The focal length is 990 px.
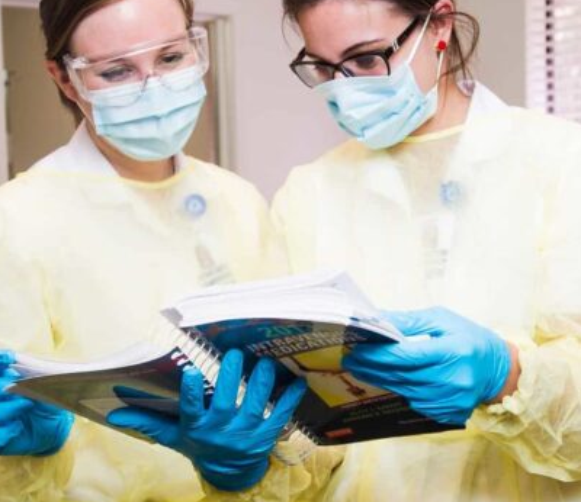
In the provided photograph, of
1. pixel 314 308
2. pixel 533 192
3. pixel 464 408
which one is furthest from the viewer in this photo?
pixel 533 192

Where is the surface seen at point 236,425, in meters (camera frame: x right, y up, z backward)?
(-0.06, -0.19, -1.05)

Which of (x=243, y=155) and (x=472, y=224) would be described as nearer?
(x=472, y=224)

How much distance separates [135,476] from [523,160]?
2.09 feet

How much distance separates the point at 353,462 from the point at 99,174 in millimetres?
507

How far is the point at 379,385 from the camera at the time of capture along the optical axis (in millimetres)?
1029

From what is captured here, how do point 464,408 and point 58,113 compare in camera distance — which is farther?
point 58,113

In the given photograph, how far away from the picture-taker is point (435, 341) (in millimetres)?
1038

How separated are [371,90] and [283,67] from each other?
2793 mm

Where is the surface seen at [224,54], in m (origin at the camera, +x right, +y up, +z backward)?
(-0.26, 0.76, -3.83)

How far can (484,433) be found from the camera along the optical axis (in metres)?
1.15

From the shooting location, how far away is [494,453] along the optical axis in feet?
4.12

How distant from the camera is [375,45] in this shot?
1321mm

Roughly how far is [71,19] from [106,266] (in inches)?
12.8

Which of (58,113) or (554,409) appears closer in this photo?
(554,409)

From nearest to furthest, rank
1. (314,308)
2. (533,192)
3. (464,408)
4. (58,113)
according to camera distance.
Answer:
(314,308)
(464,408)
(533,192)
(58,113)

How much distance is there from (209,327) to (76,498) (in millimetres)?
444

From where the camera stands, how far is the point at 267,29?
3.98 meters

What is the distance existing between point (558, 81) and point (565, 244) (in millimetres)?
3145

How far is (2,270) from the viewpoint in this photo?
119cm

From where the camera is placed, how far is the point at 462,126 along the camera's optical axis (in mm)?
1350

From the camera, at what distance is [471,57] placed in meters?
1.44

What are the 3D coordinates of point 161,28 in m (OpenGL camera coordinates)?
(-0.17, 0.29, -1.29)
